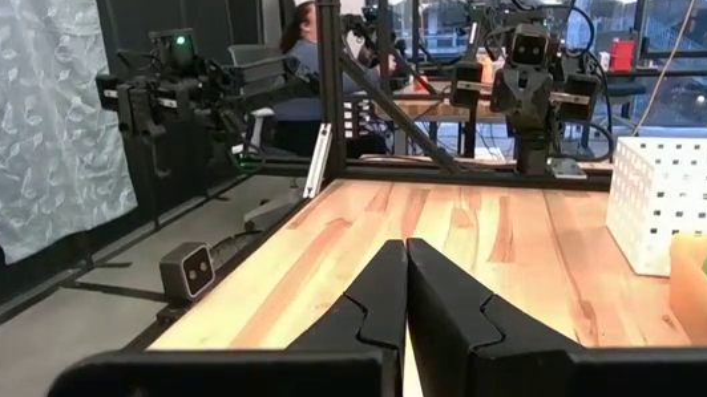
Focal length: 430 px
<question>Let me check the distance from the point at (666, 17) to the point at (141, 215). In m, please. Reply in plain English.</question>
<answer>approx 4.36 m</answer>
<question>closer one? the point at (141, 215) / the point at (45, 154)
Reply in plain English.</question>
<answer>That would be the point at (45, 154).</answer>
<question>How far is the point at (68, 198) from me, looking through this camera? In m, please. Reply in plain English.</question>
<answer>It's 2.25 m away.</answer>
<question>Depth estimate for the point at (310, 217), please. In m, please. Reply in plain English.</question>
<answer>Approximately 0.66 m.</answer>
